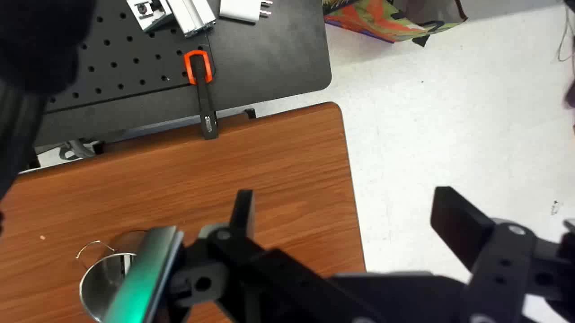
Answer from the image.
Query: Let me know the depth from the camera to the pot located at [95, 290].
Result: 38.9 centimetres
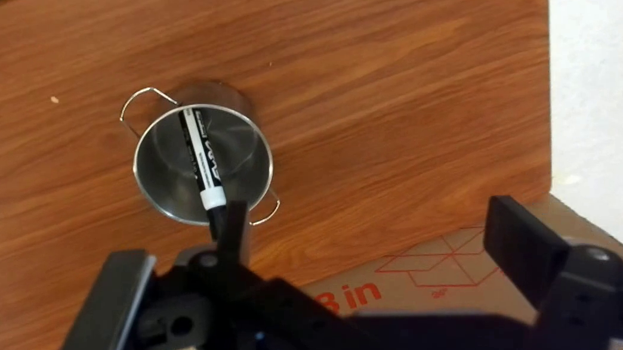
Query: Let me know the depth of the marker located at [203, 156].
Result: 31.3 centimetres
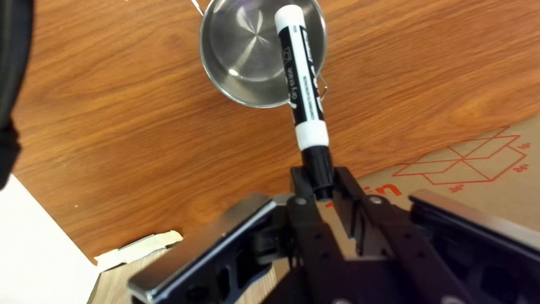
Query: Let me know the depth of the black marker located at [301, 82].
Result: 17.5 centimetres
